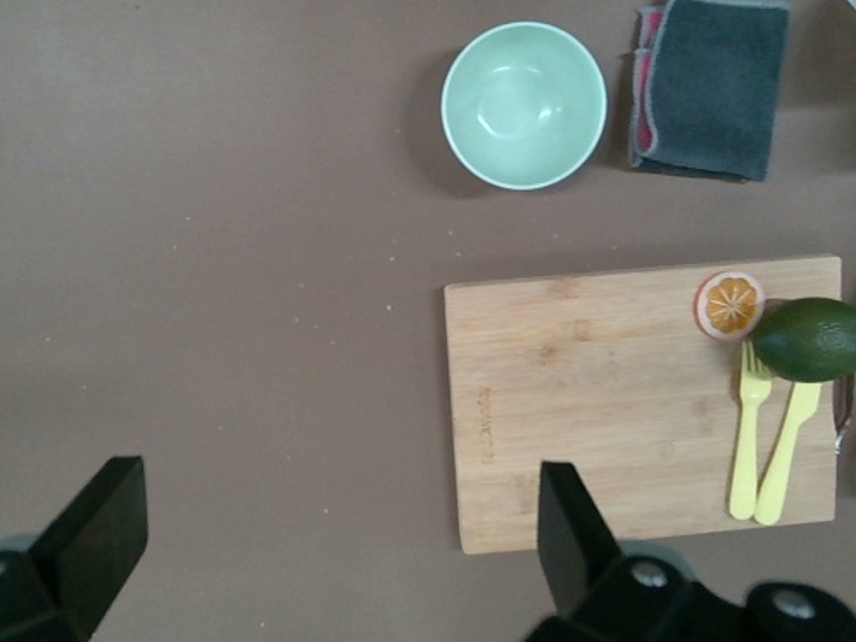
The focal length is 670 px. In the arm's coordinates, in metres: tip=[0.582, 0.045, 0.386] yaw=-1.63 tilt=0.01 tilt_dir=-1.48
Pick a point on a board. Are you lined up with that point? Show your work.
Board: pixel (613, 387)
Going straight down, the gripper lands at: (369, 253)
Offset right in the image ≈ 0.201 m
Offset up in the image ≈ -0.113 m
Image right, in the arm's axes = (cos(yaw), sin(yaw)) = (cos(-1.63), sin(-1.63)) = (-0.059, -0.998)
Image up, in the arm's axes = (-sin(yaw), cos(yaw)) = (0.998, -0.059)
Move = offset right × image right + offset up × image up = 0.201 × (-0.059, -0.998) + (-0.113) × (0.998, -0.059) = (-0.125, -0.194) m
Target = tip + move = (0.582, 0.045) + (-0.125, -0.194) = (0.457, -0.149) m
Length of the move = √((-0.125)² + (-0.194)²) = 0.231 m
Lined up (within 0.02 m)? 0.231 ≥ 0.02, so no
